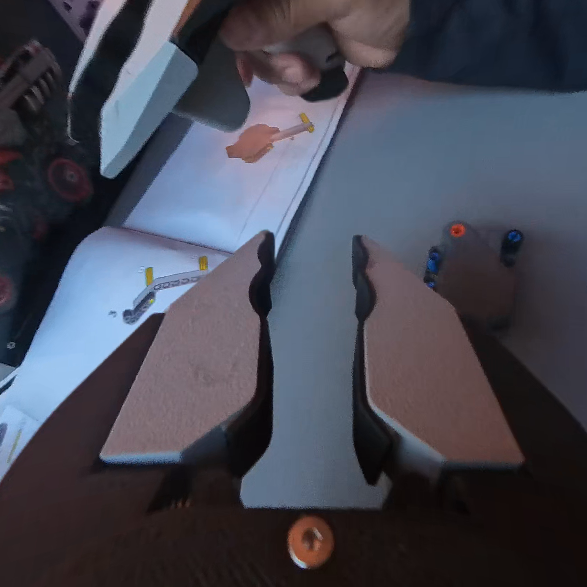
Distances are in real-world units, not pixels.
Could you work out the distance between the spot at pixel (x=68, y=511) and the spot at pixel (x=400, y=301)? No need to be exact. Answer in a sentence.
Between the spot at pixel (x=68, y=511) and the spot at pixel (x=400, y=301), the distance is 8 cm.
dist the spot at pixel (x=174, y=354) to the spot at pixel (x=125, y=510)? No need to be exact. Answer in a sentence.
The straight-line distance between the spot at pixel (x=174, y=354) and the spot at pixel (x=125, y=510) is 3 cm.
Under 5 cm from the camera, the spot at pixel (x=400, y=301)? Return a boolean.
False
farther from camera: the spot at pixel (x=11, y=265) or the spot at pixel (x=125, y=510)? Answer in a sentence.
When the spot at pixel (x=11, y=265) and the spot at pixel (x=125, y=510) are compared by camera distance, the farther is the spot at pixel (x=11, y=265).
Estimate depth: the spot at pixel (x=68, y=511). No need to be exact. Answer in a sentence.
The estimated depth of the spot at pixel (x=68, y=511) from the camera is 6 cm.
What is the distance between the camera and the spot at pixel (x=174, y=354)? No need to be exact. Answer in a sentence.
The spot at pixel (x=174, y=354) lies at roughly 8 cm from the camera.
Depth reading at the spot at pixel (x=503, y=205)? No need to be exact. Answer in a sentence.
From the lens, the spot at pixel (x=503, y=205) is about 20 cm away.
